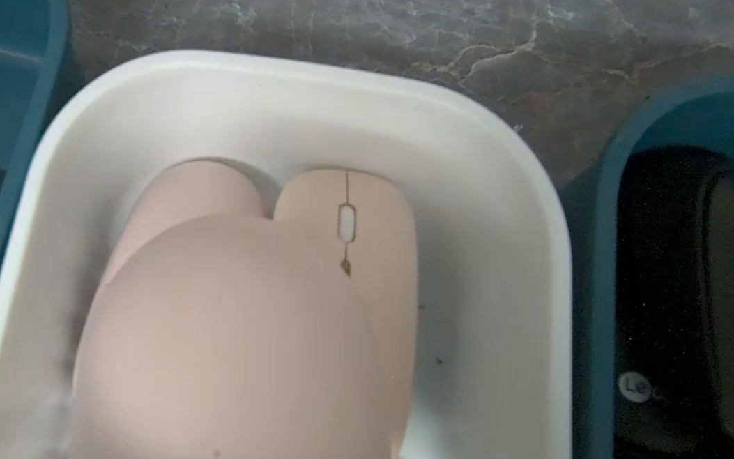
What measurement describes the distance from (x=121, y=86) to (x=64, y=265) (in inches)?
2.31

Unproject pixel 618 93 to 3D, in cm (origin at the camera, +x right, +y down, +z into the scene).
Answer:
(10.9, -5.8, 25.9)

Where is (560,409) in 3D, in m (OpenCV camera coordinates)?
(0.048, 0.045, 0.141)

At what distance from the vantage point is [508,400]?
0.525 feet

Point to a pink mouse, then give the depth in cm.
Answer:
[231, 404], 6.6 cm

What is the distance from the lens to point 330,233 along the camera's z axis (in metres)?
0.178

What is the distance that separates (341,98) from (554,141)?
12.8 cm

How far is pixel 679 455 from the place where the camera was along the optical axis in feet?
0.579

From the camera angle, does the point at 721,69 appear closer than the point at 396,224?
No

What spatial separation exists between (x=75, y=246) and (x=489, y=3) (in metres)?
0.220

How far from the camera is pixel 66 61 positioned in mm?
134

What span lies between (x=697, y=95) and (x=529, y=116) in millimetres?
72

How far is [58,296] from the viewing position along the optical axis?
135 millimetres

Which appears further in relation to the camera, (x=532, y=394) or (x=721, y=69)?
(x=721, y=69)

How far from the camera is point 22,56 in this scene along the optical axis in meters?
0.181

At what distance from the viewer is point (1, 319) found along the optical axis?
0.107 metres

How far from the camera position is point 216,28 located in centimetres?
21.9
